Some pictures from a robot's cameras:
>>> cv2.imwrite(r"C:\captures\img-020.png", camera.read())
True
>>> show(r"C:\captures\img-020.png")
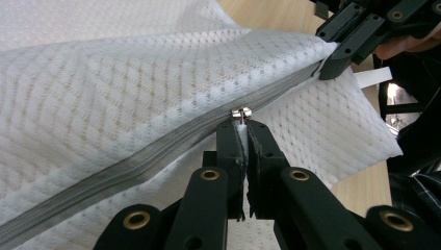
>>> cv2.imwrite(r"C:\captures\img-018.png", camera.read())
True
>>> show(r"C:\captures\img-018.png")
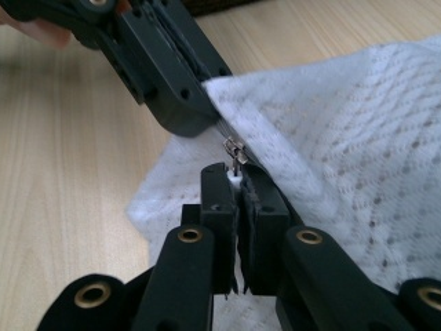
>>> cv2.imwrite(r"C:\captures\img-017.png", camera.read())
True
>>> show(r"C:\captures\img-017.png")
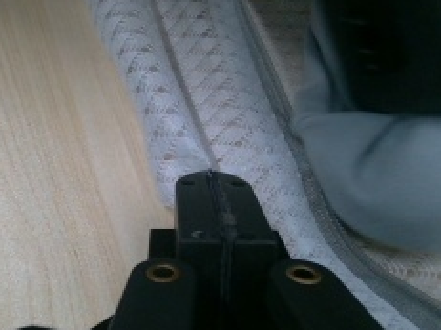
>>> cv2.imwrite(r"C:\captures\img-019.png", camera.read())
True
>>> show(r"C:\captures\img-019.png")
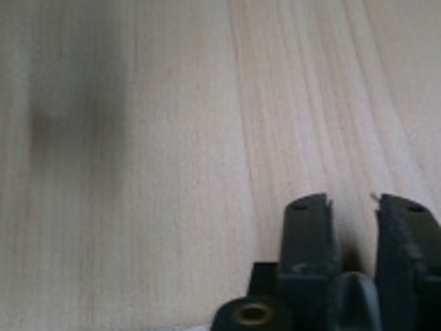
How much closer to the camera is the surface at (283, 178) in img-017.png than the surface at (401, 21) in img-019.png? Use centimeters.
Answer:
2.4 cm
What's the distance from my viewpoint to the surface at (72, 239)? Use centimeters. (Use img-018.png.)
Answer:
about 14.5 cm
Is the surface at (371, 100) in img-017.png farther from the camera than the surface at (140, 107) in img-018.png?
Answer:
no
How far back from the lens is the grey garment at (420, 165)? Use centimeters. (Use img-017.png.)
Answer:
about 9.0 cm
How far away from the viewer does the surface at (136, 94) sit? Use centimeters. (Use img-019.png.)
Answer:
about 12.9 cm
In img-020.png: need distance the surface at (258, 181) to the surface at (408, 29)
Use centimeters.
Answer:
about 16.2 cm
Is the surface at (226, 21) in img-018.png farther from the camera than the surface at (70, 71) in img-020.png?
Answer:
yes
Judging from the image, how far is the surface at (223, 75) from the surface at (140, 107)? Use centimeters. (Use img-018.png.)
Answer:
about 10.3 cm
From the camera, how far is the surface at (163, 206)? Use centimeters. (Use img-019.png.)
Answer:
about 11.7 cm
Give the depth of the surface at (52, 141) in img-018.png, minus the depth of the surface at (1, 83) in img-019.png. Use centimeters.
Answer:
4.7 cm
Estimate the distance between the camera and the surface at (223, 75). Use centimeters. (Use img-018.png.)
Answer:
about 10.1 cm
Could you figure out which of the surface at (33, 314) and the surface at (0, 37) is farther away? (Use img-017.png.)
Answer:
the surface at (0, 37)
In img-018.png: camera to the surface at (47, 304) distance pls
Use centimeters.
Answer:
about 13.0 cm
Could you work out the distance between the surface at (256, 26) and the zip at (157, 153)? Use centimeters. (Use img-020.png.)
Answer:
about 22.2 cm
